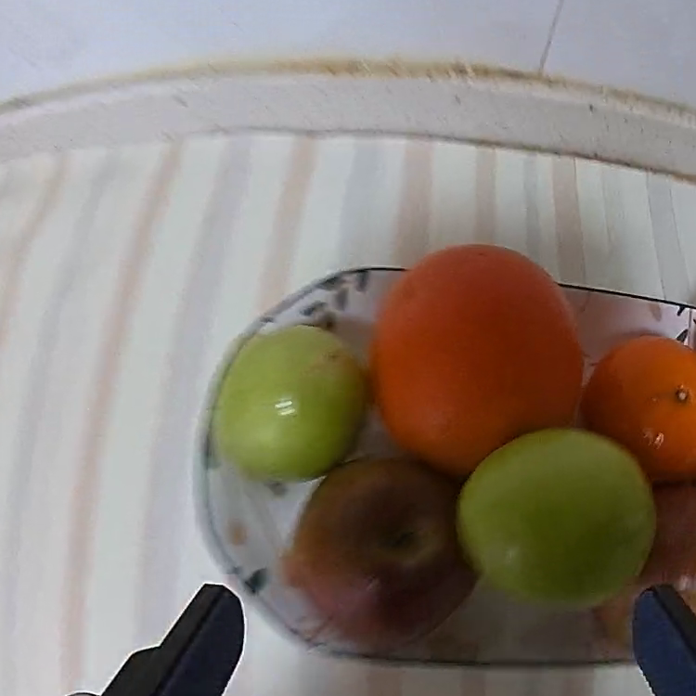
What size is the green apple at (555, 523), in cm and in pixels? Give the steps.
Physical span ≈ 4.8 cm
Opposite edges: (544, 602), (569, 429)
Apparent span = sqrt((569 - 544)^2 + (602 - 429)^2) = 175 px
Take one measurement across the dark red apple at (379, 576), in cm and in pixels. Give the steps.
Physical span ≈ 6.1 cm
Opposite edges: (357, 460), (393, 648)
Apparent span = sqrt((393 - 357)^2 + (648 - 460)^2) = 191 px
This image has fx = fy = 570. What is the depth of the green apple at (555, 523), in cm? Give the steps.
Depth = focal length * physical span / apparent span = 570 * 4.8 / 175 = 15.6 cm
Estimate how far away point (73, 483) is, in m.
0.227
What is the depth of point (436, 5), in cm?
21.4
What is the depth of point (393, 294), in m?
0.186
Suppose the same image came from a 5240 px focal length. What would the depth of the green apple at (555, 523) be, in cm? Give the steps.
Depth = focal length * physical span / apparent span = 5240 * 4.8 / 175 = 143.7 cm
